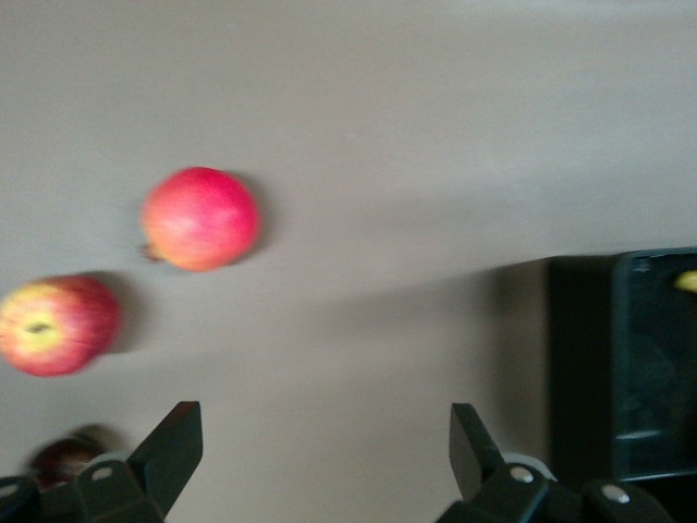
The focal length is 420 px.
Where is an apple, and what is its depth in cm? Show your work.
Location: (56, 325)
Endpoints: (60, 277), (60, 375)
Size in pixels = 375 - 277 = 98 px
True size ≈ 6.8 cm
Distance from the camera = focal length × true size / size in pixels = 420 × 6.8 / 98 = 29.1 cm
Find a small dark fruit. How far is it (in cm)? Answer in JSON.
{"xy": [66, 458], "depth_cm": 30.9}
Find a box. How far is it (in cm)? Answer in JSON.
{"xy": [636, 360], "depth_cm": 39.5}
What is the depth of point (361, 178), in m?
0.358
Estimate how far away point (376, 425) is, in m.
0.377
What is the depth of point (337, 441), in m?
0.374
